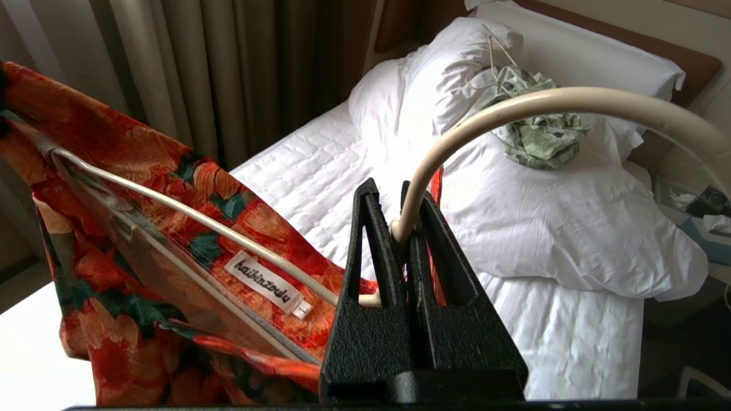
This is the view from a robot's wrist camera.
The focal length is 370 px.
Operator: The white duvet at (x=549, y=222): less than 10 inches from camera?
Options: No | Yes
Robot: No
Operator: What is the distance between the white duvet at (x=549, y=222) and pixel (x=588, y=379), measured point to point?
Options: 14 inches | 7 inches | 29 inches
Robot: 14 inches
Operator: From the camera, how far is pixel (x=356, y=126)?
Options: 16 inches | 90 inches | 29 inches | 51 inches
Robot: 51 inches
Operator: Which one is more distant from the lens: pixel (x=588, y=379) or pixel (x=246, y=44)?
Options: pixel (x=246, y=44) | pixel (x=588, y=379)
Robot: pixel (x=246, y=44)
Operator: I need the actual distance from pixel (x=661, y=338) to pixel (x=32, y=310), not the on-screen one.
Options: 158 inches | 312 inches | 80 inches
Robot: 80 inches
